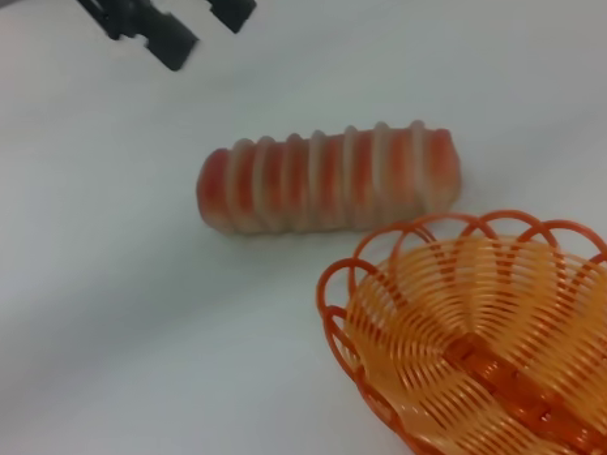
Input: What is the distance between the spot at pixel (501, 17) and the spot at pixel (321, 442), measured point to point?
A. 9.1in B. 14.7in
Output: B.
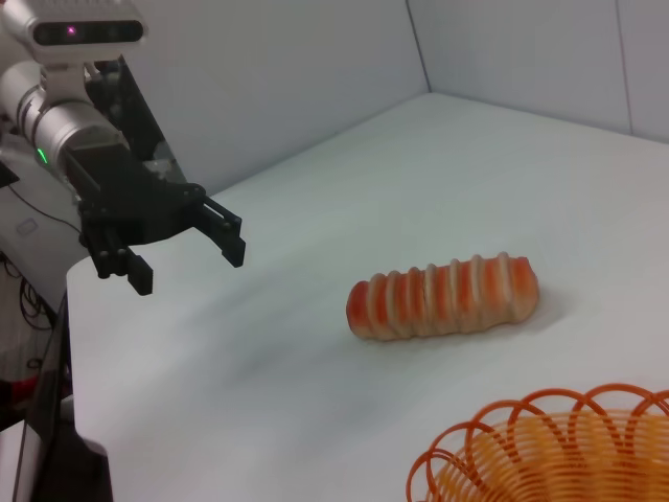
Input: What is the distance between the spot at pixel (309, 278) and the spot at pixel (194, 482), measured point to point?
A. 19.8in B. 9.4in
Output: B.
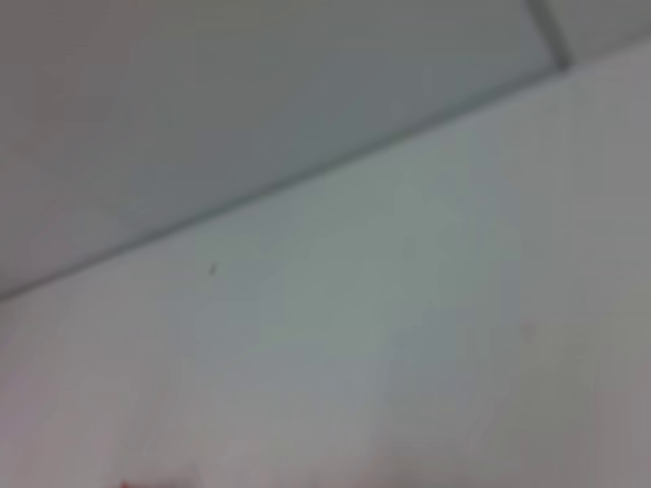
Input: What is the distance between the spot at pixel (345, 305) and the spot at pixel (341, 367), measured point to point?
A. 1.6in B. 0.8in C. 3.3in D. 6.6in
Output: A.
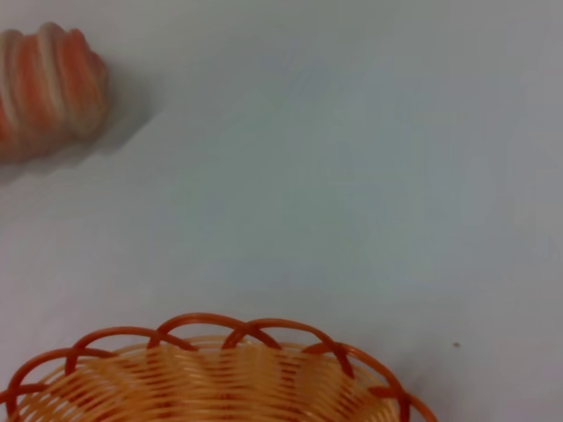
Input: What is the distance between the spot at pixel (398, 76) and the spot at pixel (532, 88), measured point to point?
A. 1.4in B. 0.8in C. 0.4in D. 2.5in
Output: D.
